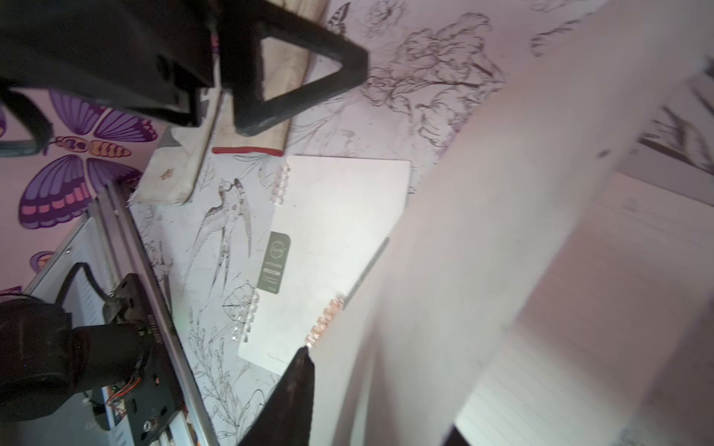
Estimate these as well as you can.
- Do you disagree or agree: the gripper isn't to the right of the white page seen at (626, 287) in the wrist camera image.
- Agree
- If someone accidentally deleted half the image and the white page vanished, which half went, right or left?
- Right
